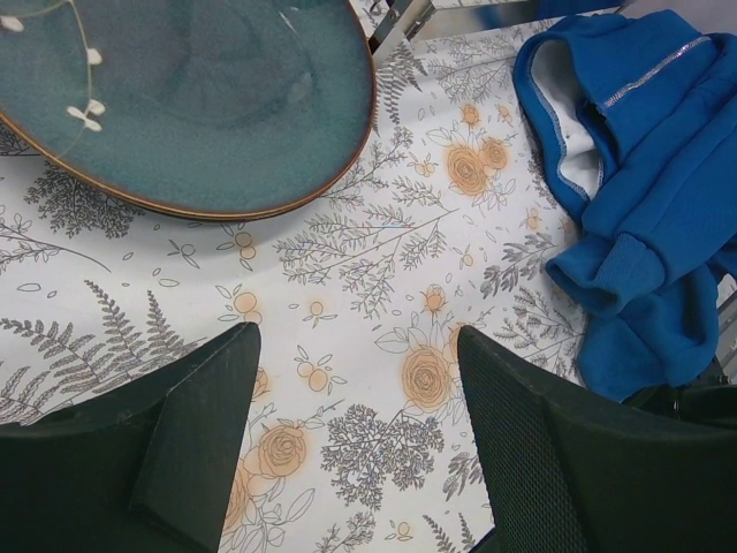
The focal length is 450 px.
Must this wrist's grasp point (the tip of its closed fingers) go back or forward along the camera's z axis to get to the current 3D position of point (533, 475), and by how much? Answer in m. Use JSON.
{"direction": "back", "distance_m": 0.065}

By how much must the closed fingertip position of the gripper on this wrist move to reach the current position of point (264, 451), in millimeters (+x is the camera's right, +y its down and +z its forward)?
(-49, 72, 88)

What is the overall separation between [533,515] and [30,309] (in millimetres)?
219

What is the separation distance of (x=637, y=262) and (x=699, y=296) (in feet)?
0.234

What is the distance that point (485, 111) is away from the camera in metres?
0.394

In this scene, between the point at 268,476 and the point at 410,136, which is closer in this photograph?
the point at 268,476

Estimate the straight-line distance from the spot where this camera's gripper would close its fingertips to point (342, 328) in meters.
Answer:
0.128

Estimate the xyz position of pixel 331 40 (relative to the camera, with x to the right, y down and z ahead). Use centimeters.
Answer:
(-1.8, -15.5, 29.0)

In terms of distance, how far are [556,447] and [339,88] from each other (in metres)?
0.261

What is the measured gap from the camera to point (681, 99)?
44.0 cm

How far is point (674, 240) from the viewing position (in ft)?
1.166

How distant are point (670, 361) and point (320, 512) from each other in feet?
0.920

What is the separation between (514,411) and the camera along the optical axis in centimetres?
9.5

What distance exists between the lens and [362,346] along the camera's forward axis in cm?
28.0

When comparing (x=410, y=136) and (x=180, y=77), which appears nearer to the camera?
(x=180, y=77)

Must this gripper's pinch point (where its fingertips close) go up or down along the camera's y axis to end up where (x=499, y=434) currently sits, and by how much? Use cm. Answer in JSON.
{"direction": "down", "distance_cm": 1.8}

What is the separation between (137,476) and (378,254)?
0.241 m

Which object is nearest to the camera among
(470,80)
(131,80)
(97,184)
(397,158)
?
(97,184)

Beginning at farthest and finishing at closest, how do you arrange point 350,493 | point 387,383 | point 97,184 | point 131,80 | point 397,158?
point 397,158 > point 387,383 > point 350,493 > point 131,80 > point 97,184

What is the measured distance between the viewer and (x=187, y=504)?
9.1 centimetres

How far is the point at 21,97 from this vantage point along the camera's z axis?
18.9cm

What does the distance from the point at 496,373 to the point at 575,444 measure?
0.124 ft

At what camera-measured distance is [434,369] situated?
0.303 meters

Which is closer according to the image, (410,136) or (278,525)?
(278,525)

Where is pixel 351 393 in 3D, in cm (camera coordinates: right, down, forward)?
(-0.5, 6.7, 26.9)

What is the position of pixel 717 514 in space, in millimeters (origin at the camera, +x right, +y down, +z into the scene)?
(36, 24, 45)

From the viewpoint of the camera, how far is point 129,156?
210 millimetres
